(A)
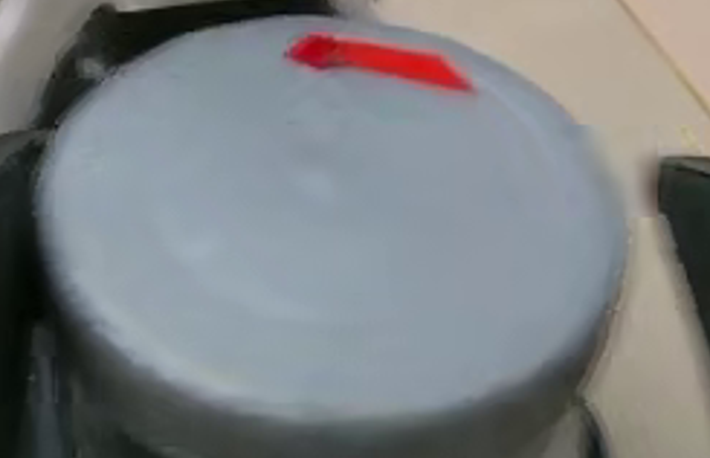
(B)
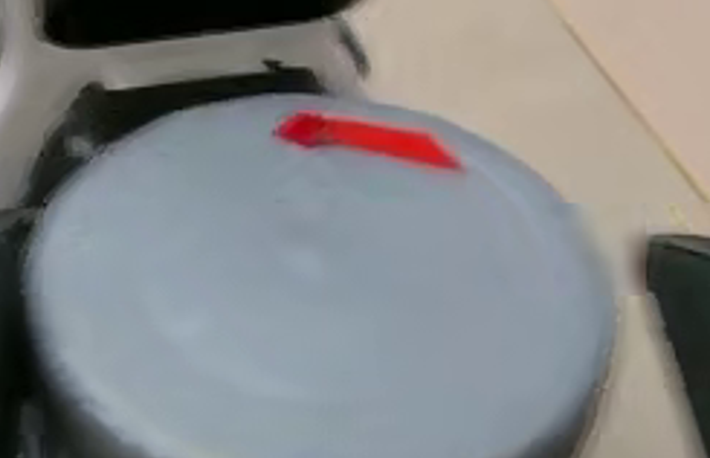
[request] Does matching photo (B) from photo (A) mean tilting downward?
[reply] No
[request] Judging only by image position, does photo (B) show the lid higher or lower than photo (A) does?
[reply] Lower
